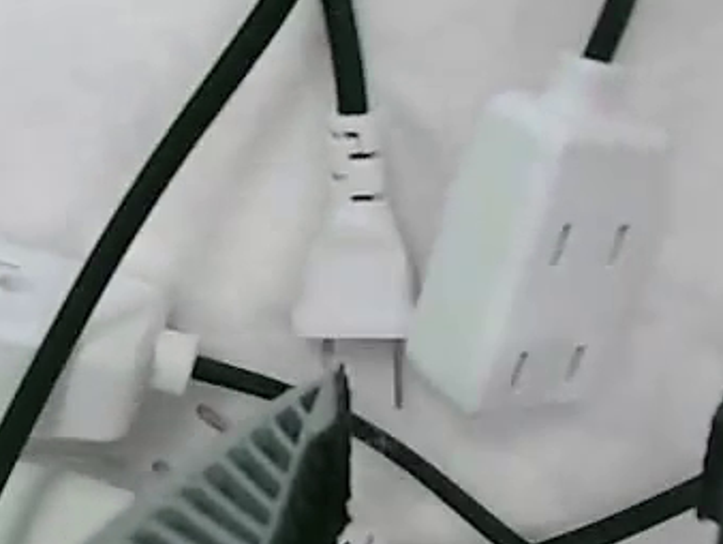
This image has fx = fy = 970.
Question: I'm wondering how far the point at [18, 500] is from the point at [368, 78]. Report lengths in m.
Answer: 0.089 m.

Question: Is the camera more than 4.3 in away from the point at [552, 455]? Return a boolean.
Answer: True

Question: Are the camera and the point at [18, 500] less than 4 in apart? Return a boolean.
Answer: False

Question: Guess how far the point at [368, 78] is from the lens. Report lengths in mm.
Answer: 148 mm.

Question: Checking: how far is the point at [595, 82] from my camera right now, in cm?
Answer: 14.0 cm.

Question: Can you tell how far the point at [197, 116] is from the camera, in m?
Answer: 0.142 m.

